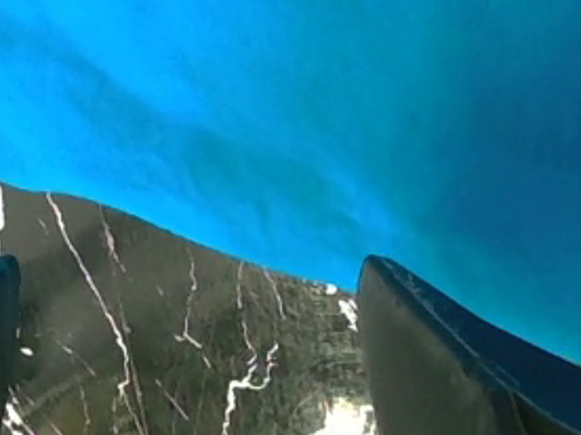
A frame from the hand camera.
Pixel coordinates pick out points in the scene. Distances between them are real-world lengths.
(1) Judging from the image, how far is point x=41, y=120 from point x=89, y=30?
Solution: 1.2 in
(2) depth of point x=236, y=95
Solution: 7.0 in
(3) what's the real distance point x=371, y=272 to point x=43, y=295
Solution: 6.1 in
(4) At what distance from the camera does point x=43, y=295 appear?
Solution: 10.5 in
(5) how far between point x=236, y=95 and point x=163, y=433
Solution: 4.8 in
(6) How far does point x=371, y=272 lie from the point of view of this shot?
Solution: 5.6 in
